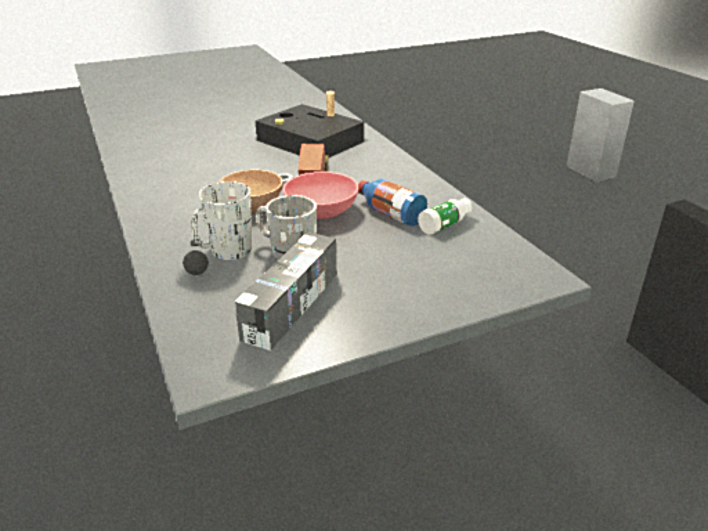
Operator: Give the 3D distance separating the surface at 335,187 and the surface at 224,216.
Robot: 0.312 meters
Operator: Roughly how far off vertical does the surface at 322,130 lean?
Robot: 88°
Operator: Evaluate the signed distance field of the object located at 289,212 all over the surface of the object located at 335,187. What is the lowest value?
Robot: 0.041 meters
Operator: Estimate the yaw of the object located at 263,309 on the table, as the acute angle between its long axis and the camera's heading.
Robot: 25°
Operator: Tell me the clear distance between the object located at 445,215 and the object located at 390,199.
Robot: 0.012 meters
